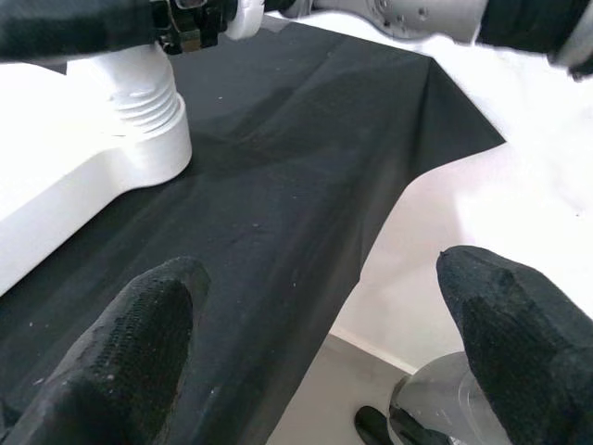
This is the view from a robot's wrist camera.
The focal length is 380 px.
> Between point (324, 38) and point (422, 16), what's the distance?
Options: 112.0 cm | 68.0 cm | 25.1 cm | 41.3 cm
25.1 cm
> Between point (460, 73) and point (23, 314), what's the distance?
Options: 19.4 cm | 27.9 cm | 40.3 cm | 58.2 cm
40.3 cm
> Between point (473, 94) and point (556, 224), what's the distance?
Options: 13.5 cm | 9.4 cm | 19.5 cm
19.5 cm
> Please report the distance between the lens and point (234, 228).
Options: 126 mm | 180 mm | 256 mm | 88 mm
256 mm
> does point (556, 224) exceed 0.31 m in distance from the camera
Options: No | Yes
Yes
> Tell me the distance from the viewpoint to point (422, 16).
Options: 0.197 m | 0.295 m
0.197 m
